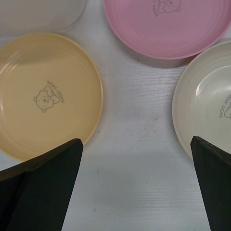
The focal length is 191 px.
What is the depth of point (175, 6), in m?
0.296
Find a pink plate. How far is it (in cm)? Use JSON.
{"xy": [171, 25], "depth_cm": 29.6}
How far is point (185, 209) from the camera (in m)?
0.291
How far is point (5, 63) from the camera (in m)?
0.297
